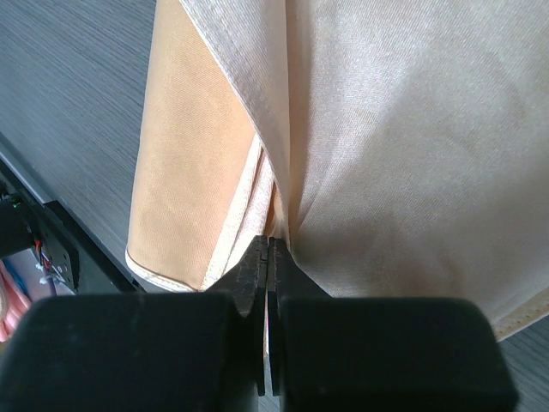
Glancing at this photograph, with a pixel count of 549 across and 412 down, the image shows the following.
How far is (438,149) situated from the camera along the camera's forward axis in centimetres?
9.6

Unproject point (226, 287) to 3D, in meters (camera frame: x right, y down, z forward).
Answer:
(-0.013, 0.022, 0.089)

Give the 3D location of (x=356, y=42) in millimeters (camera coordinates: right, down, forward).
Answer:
(24, -48, 98)

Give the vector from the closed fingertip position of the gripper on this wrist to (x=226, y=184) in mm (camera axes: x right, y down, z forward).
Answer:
(-20, -27, 1)

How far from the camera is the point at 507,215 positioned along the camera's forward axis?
91mm

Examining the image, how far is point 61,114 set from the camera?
25.4 cm

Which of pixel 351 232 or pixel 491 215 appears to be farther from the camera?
pixel 351 232

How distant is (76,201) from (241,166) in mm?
228

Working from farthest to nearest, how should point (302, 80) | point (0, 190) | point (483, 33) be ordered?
point (0, 190), point (302, 80), point (483, 33)

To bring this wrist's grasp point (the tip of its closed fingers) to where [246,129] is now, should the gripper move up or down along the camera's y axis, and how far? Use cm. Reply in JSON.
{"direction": "up", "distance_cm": 4.9}

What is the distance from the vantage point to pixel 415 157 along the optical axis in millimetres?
100

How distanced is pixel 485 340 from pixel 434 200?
0.075 metres

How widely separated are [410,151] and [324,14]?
1.91 inches

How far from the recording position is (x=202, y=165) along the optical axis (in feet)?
0.505

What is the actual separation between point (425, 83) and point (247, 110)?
58 millimetres

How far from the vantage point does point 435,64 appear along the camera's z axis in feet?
0.290

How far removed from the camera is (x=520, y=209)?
8.8cm

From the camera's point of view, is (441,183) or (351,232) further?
(351,232)

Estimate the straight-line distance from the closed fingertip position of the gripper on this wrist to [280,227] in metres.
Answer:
0.013

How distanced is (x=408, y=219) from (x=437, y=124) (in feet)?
0.100

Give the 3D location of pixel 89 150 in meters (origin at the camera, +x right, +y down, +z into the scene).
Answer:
(-0.137, -0.040, 0.245)

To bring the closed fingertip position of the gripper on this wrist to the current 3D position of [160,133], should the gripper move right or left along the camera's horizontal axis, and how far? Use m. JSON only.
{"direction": "left", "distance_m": 0.051}

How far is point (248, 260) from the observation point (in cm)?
11.2

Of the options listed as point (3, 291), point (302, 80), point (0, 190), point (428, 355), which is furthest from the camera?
point (3, 291)

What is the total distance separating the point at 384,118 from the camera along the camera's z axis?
0.102m

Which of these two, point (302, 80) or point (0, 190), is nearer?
point (302, 80)

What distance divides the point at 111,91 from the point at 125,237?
0.113m
